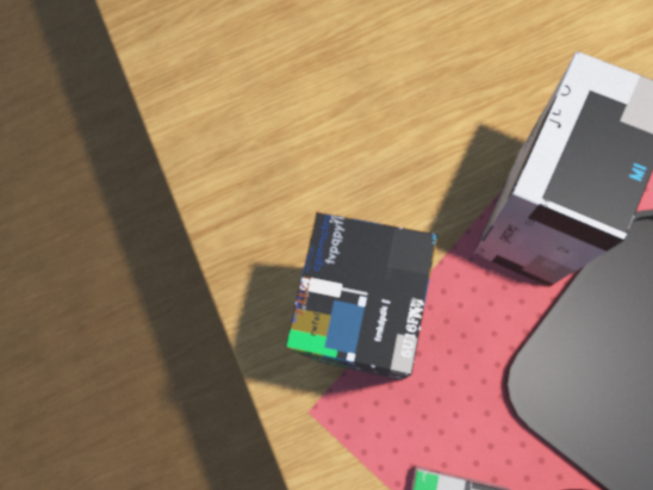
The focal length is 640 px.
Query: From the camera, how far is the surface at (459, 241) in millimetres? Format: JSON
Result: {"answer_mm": 549}
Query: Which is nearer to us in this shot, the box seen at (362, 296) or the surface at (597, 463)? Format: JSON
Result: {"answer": "box seen at (362, 296)"}
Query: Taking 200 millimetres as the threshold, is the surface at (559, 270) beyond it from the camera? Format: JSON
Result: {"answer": true}
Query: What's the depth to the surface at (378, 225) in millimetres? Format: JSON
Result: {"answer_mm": 366}
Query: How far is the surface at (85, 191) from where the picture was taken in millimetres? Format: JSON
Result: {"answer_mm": 1270}
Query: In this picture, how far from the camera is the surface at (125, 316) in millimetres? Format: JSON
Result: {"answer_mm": 1207}
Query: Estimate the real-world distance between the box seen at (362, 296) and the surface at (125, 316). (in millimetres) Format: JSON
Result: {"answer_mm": 943}
